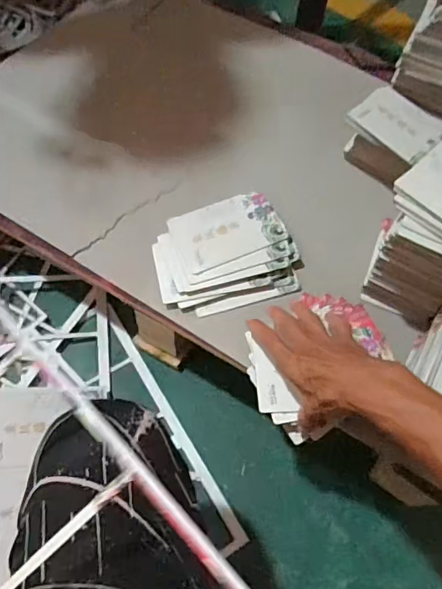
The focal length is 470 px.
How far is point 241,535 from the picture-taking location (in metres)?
0.591

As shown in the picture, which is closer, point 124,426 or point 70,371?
point 124,426

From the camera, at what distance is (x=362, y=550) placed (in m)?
0.604

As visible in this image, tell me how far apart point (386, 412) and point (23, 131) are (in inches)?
25.06

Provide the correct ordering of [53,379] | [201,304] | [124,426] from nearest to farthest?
1. [124,426]
2. [201,304]
3. [53,379]

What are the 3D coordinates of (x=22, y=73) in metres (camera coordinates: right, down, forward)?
(-0.315, -0.351, 0.748)

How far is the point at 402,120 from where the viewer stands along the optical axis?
63.5 cm

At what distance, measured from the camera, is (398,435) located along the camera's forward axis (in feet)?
1.145

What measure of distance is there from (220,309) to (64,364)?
25.8 centimetres

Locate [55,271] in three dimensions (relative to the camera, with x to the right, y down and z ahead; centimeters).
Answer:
(-26.1, -3.6, 74.5)

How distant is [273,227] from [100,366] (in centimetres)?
32.0

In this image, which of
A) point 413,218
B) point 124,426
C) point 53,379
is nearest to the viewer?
point 124,426

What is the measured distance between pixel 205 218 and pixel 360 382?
1.036ft

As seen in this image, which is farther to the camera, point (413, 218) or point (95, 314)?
point (95, 314)

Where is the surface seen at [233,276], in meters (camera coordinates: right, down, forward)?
(0.016, -0.022, 0.581)

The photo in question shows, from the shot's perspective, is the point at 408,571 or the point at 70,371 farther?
the point at 70,371

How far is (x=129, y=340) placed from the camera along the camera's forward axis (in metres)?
0.710

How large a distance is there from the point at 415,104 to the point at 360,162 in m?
0.106

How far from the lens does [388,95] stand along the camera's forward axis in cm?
66.3

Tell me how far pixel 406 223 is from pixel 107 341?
0.448m

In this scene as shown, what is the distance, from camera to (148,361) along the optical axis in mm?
697

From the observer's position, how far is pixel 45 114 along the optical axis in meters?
0.719

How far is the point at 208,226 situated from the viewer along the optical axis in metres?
0.609
